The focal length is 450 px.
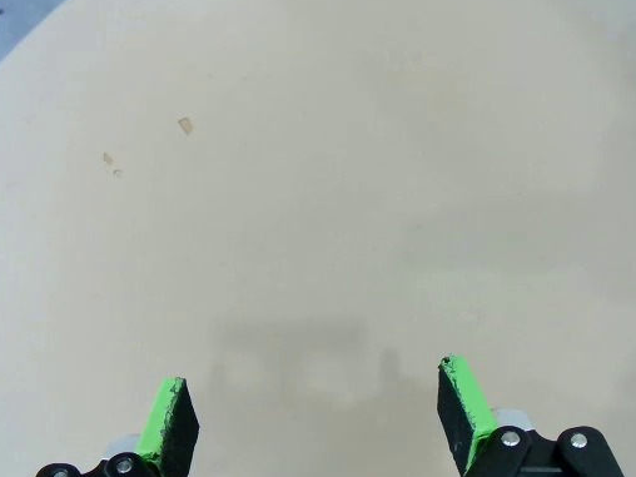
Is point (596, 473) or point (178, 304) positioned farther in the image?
point (178, 304)

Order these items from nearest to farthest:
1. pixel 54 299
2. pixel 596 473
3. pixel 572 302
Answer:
pixel 596 473
pixel 572 302
pixel 54 299

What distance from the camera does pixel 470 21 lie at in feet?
0.867

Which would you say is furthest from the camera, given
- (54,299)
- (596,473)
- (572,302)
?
(54,299)

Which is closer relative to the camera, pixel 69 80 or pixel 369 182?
pixel 369 182

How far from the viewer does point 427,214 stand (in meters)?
0.251

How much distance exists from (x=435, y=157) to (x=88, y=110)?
9.45 inches

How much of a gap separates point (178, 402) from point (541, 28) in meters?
0.303

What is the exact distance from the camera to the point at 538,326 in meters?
0.235

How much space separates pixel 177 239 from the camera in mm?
267

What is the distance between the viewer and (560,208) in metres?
0.242

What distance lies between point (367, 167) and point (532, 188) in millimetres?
99

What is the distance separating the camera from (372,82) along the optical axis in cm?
26.6

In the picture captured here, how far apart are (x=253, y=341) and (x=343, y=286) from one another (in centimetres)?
6.1

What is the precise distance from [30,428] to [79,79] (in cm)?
26.1

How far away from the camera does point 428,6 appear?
269mm

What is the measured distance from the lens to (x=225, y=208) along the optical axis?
0.871ft

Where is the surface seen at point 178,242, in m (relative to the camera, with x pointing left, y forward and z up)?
(0.085, 0.266, -0.002)

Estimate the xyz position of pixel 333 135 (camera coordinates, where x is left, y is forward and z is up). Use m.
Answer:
(-0.009, 0.264, 0.061)

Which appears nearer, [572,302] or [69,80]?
[572,302]

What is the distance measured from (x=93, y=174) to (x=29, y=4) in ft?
6.074

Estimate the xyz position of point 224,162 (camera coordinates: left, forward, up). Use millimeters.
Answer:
(57, 270, 47)

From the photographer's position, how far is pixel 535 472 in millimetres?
86
